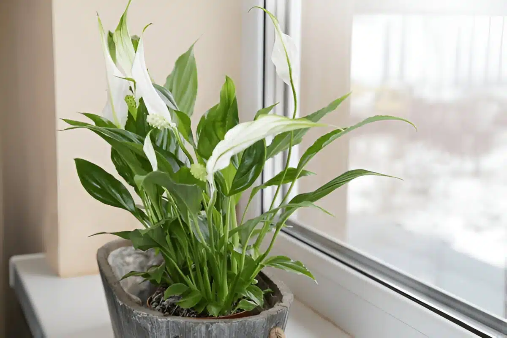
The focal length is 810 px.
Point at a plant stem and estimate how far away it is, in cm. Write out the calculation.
Location: (289, 154)
Opposite edges: (256, 248), (281, 33)
Apparent size = √((281 − 256)² + (248 − 33)²) = 216 px
True size ≈ 20.6 cm
Distance from the camera = focal length × true size ÷ apparent size = 810 × 20.6 ÷ 216 = 77.2 cm
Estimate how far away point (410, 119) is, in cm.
87.9
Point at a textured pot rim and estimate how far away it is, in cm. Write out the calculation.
Location: (147, 310)
Opposite edges: (101, 272), (288, 307)
Apparent size = √((288 − 101)² + (307 − 272)²) = 190 px
True size ≈ 18.5 cm
Distance from the camera = focal length × true size ÷ apparent size = 810 × 18.5 ÷ 190 = 78.9 cm
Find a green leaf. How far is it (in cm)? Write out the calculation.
Location: (338, 134)
Opposite edges: (297, 164), (404, 119)
Apparent size = √((404 − 297)² + (164 − 119)²) = 116 px
True size ≈ 10.4 cm
Distance from the camera = focal length × true size ÷ apparent size = 810 × 10.4 ÷ 116 = 72.6 cm
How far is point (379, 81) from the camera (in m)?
0.927
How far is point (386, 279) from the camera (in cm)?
89.0
